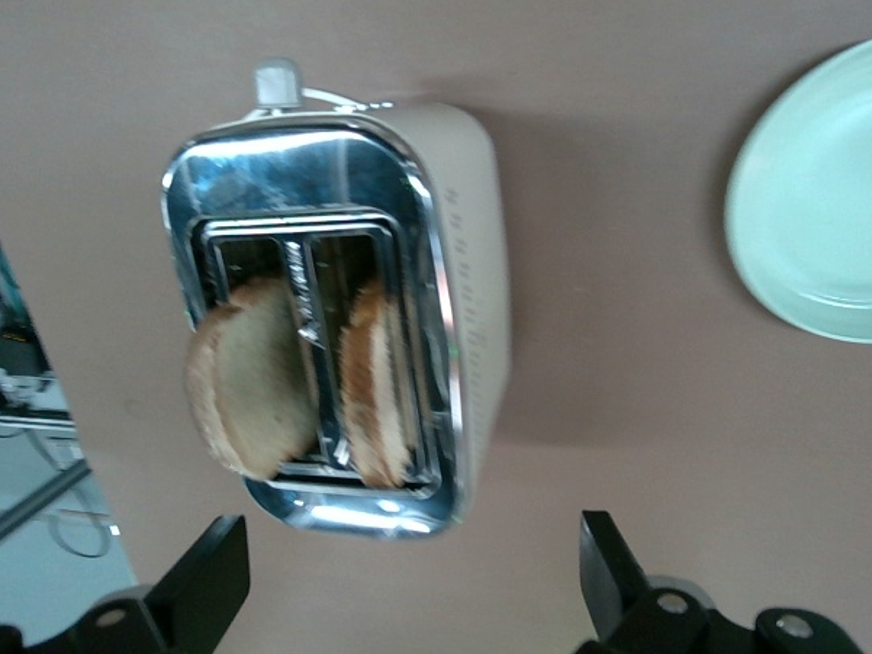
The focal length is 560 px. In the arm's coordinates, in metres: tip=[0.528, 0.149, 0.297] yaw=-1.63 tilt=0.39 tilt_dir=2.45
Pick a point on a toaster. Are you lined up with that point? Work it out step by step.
Toaster: at (324, 190)
Going straight down, the gripper lands at: (531, 243)
Gap right in the image ≈ -0.078 m
Gap up in the image ≈ 0.073 m
Image right, in the arm's axes = (cos(yaw), sin(yaw)) = (cos(-1.63), sin(-1.63)) = (-0.059, -0.998)
Image up, in the arm's axes = (-sin(yaw), cos(yaw)) = (0.998, -0.059)
Move = gap right * image right + gap up * image up = -0.078 * (-0.059, -0.998) + 0.073 * (0.998, -0.059) = (0.077, 0.074) m
New position = tip + move = (0.528, 0.149) + (0.077, 0.074) = (0.605, 0.223) m
Distance to move = sqrt(0.077^2 + 0.074^2) = 0.107 m
Lined up (within 0.02 m)? 0.107 >= 0.02, so no
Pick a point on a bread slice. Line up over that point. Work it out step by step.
Bread slice: at (253, 415)
Going straight down, the gripper lands at: (531, 243)
Gap right in the image ≈ -0.122 m
Gap up in the image ≈ -0.041 m
Image right, in the arm's axes = (cos(yaw), sin(yaw)) = (cos(-1.63), sin(-1.63)) = (-0.059, -0.998)
Image up, in the arm's axes = (-sin(yaw), cos(yaw)) = (0.998, -0.059)
Move = gap right * image right + gap up * image up = -0.122 * (-0.059, -0.998) + (-0.041) * (0.998, -0.059) = (-0.034, 0.124) m
New position = tip + move = (0.528, 0.149) + (-0.034, 0.124) = (0.494, 0.273) m
Distance to move = sqrt((-0.034)^2 + 0.124^2) = 0.129 m
Lined up before moving (within 0.02 m)? 0.129 >= 0.02, so no
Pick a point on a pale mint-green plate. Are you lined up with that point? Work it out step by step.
Pale mint-green plate: at (820, 184)
Going straight down, the gripper lands at: (531, 243)
Gap right in the image ≈ 0.191 m
Gap up in the image ≈ 0.051 m
Image right, in the arm's axes = (cos(yaw), sin(yaw)) = (cos(-1.63), sin(-1.63)) = (-0.059, -0.998)
Image up, in the arm's axes = (-sin(yaw), cos(yaw)) = (0.998, -0.059)
Move = gap right * image right + gap up * image up = 0.191 * (-0.059, -0.998) + 0.051 * (0.998, -0.059) = (0.040, -0.194) m
New position = tip + move = (0.528, 0.149) + (0.040, -0.194) = (0.568, -0.045) m
Distance to move = sqrt(0.040^2 + (-0.194)^2) = 0.198 m
Lined up (within 0.02 m)? 0.198 >= 0.02, so no
